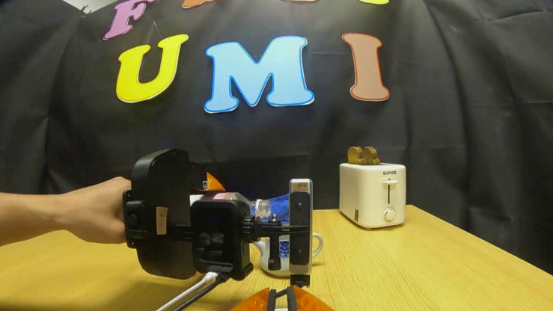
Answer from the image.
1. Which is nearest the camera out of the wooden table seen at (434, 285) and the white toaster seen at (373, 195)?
the wooden table
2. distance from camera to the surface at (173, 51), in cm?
76 cm
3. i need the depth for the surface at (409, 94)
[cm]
75 cm
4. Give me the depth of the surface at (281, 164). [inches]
29 in
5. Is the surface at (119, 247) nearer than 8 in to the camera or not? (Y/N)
N
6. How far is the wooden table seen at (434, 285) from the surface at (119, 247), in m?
0.63 m
